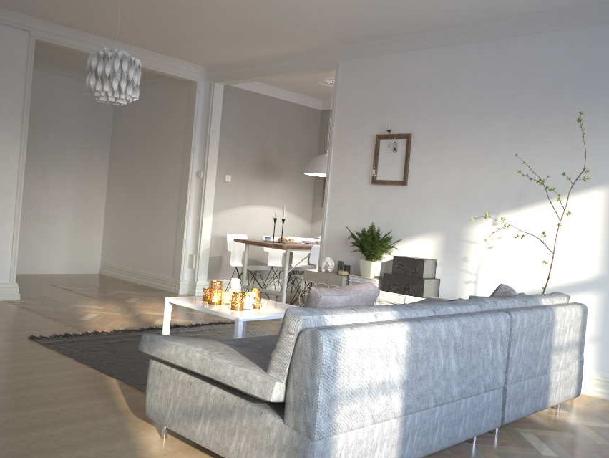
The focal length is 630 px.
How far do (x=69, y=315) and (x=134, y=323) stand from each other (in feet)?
2.05

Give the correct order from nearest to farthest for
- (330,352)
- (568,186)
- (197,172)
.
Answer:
(330,352)
(568,186)
(197,172)

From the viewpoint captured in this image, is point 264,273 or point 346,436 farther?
point 264,273

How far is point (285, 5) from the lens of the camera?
16.9ft

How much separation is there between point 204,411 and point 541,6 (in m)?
3.83

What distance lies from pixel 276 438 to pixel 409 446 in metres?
0.65

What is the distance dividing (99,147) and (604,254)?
270 inches

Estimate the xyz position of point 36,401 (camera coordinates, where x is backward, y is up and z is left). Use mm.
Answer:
(-3307, -903, 1406)

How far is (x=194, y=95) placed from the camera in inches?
306

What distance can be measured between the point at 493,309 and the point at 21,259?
22.3 feet

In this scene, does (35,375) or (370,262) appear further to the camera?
(370,262)

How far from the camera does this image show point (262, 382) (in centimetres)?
236

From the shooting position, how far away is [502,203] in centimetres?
510

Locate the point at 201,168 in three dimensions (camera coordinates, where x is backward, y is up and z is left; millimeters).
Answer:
(-7823, 743, 1275)

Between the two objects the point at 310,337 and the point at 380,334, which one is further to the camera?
the point at 380,334

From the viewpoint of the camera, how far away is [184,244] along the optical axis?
7780 millimetres

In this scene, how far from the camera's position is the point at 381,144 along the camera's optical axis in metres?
5.96

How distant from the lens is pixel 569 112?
4.77 metres

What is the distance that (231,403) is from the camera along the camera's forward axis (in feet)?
8.33

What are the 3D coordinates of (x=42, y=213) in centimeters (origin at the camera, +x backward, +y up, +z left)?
(-848, 20, 352)

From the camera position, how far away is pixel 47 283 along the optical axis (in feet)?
25.2

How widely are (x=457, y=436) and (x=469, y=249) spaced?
2531 millimetres

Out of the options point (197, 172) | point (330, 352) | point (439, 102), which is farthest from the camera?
point (197, 172)
